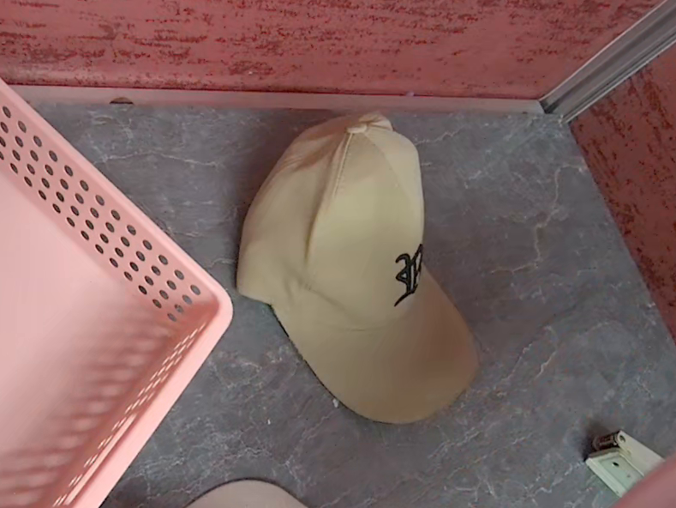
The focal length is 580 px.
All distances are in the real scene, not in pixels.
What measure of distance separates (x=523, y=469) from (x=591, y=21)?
470 millimetres

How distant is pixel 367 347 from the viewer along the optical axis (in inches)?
20.02

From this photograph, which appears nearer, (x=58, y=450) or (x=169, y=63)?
(x=58, y=450)

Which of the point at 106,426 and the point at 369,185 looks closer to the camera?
the point at 106,426

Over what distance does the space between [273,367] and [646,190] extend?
560 mm

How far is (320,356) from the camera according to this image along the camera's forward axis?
19.52 inches

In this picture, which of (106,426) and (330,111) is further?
(330,111)

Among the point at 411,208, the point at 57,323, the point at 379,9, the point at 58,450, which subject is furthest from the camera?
the point at 379,9

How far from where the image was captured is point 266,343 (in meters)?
0.48

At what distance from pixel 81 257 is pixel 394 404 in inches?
10.91

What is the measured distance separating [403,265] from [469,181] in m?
0.25

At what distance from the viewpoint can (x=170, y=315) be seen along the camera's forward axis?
0.41 metres

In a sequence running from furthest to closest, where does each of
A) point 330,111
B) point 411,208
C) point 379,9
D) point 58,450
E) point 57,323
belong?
point 330,111
point 379,9
point 411,208
point 57,323
point 58,450

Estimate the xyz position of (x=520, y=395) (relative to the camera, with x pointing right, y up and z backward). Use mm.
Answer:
(158, -126, -617)

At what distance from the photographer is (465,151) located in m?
0.73

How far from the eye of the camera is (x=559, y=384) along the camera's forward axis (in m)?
0.65

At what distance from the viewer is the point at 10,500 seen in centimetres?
31.6

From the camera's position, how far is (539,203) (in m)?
0.76

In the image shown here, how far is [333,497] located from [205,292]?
19.1 centimetres

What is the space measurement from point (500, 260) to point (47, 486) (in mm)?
508

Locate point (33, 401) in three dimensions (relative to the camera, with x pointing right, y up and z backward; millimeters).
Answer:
(-202, -93, -348)

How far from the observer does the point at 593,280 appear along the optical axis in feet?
2.47

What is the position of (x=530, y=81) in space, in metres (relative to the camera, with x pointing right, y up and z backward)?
(0.218, 0.196, -0.848)
